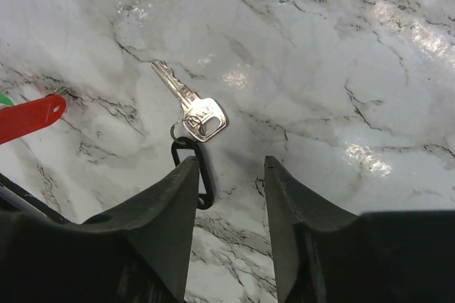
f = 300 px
Suppose the frame were flipped horizontally; would the red curved tag seen at column 22, row 119 then be rightward of the silver key seen at column 204, row 110?
yes

If only the left half of the picture were blacked out, would the red curved tag seen at column 22, row 119 be mostly blacked out too?
yes

